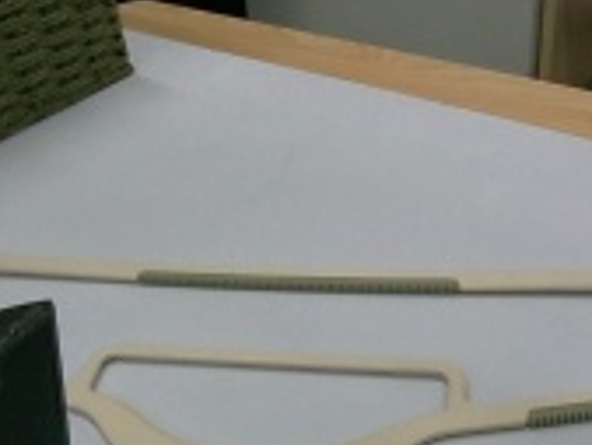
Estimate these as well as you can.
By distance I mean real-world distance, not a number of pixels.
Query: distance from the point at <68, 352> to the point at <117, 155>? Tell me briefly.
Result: I'd say 0.167 m.
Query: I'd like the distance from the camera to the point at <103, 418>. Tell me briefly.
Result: It's about 0.289 m away.
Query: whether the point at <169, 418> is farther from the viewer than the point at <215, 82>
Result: no
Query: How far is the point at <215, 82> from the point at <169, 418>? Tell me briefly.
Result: roughly 0.300 m
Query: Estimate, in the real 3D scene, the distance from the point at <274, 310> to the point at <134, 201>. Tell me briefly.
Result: approx 0.127 m
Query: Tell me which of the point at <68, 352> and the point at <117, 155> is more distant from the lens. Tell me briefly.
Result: I'd go with the point at <117, 155>.
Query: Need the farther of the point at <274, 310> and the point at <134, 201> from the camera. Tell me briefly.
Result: The point at <134, 201>.
